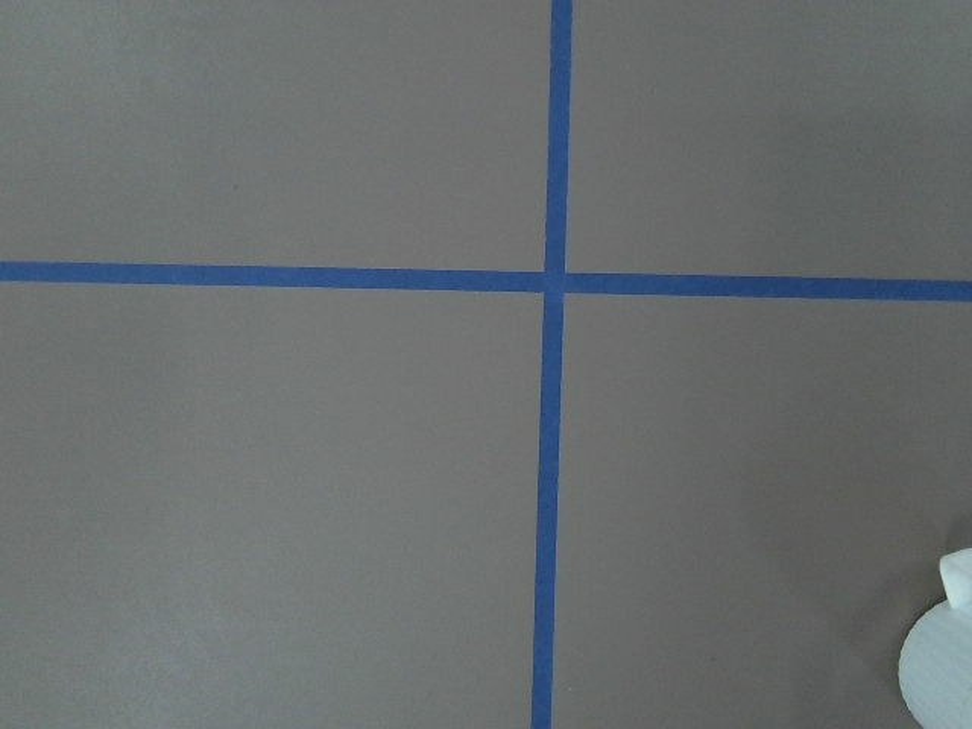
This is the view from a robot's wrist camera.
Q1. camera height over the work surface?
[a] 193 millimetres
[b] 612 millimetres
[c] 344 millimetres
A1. [c]

